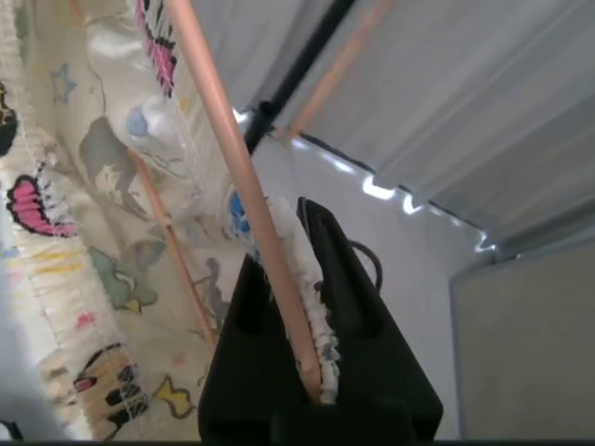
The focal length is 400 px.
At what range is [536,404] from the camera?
1225mm

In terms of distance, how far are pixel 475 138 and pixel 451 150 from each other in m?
0.088

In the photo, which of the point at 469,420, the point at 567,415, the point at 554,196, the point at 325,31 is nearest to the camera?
the point at 325,31

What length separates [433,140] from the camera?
1.475m

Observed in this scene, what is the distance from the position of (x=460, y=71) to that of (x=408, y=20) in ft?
0.780

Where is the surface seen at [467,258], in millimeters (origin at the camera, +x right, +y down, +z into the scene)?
(726, 151, 1794)

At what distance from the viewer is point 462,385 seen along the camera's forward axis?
56.50 inches

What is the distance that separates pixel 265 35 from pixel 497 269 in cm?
114.1

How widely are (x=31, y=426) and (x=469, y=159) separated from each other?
153.2 cm

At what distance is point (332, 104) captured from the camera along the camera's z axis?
1.432m

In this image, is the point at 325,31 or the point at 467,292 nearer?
the point at 325,31

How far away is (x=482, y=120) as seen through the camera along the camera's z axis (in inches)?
54.35

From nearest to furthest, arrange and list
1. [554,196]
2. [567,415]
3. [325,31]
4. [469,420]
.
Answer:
[325,31] → [567,415] → [469,420] → [554,196]

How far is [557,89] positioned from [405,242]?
0.703 metres

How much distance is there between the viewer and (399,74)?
1.296 meters

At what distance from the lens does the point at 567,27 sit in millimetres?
1103

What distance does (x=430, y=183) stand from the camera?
5.367ft

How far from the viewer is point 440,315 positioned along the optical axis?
5.161 ft

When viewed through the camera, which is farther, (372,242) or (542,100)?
(372,242)

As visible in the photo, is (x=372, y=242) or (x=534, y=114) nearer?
(x=534, y=114)

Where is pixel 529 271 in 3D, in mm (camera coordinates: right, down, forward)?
(766, 162, 1398)

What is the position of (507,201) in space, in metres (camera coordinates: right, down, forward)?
(0.847, -0.089, 1.707)

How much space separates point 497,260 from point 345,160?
79.8 cm
